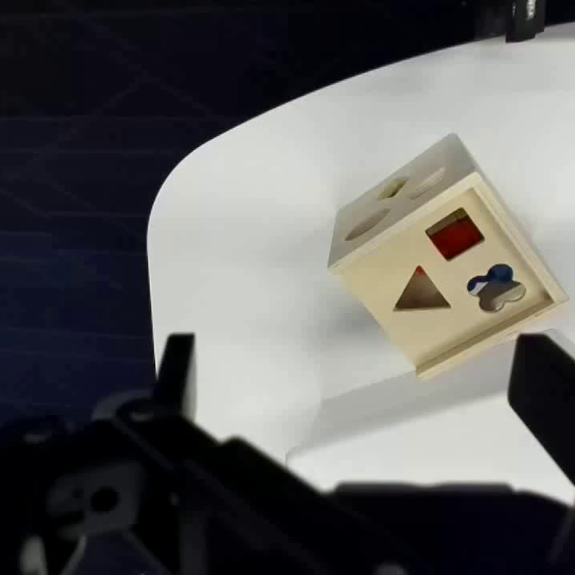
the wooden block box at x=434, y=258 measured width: 13.7 cm
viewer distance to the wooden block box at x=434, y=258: 48.9 cm
